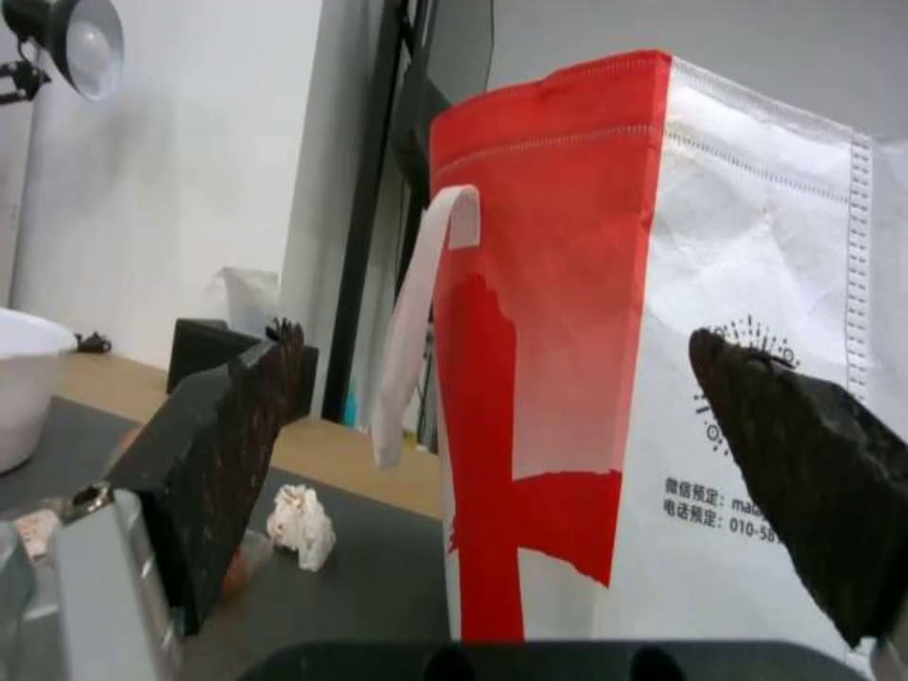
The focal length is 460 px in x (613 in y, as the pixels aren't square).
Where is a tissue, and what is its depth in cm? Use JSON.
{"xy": [302, 524], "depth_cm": 41.7}
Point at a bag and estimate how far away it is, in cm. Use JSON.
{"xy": [642, 360], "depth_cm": 17.7}
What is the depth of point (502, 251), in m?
0.222
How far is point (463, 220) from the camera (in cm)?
24.0
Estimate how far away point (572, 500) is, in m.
0.181
